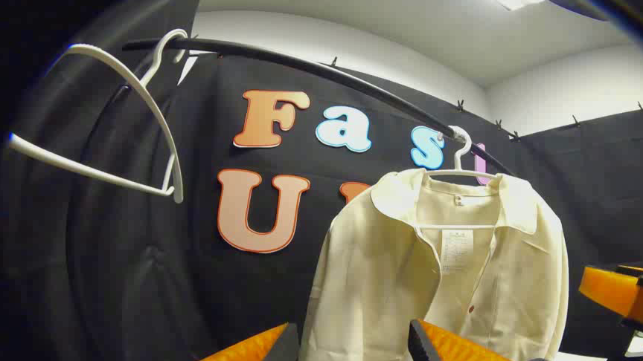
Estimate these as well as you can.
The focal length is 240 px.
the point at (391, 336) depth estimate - 26 cm.
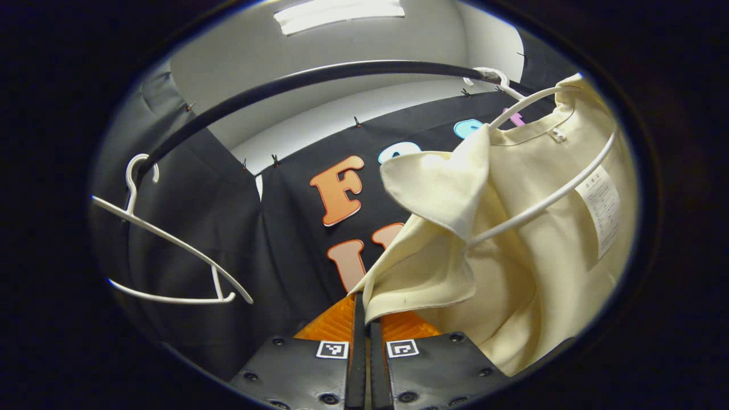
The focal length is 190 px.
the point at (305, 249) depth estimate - 75 cm.
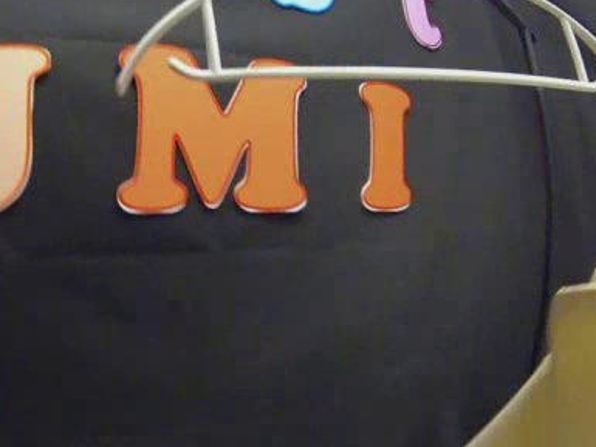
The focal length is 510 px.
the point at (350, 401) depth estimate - 89 cm.
